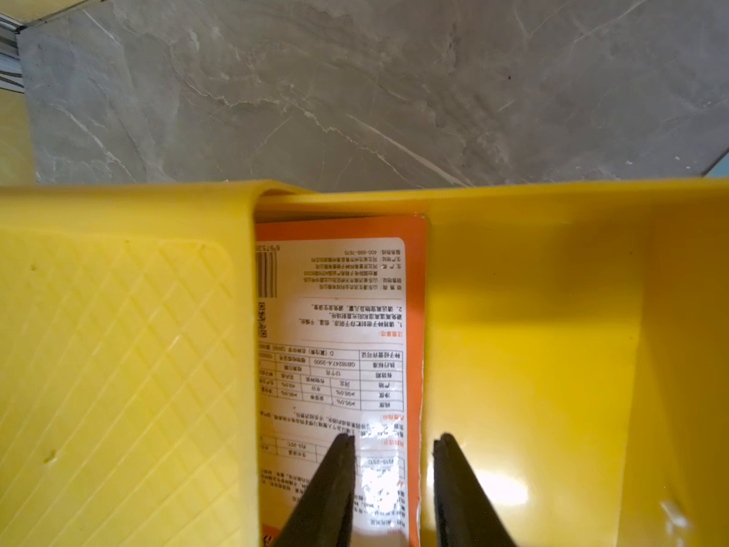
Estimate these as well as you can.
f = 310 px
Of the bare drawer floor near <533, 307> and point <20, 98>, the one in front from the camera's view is the bare drawer floor near <533, 307>.
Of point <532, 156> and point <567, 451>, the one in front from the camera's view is point <567, 451>.
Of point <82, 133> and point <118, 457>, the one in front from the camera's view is point <118, 457>.
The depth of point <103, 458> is 13 cm.
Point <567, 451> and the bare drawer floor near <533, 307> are 6 cm apart.
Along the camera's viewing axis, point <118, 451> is 12 cm out.
